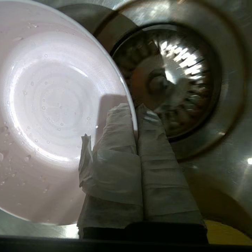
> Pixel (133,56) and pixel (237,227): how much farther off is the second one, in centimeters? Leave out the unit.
3
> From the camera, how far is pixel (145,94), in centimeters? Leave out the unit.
17
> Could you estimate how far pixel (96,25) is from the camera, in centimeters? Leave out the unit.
16
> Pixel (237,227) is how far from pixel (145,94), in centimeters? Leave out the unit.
14
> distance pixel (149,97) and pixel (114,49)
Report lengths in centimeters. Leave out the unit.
4
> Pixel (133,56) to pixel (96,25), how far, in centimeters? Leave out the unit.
3
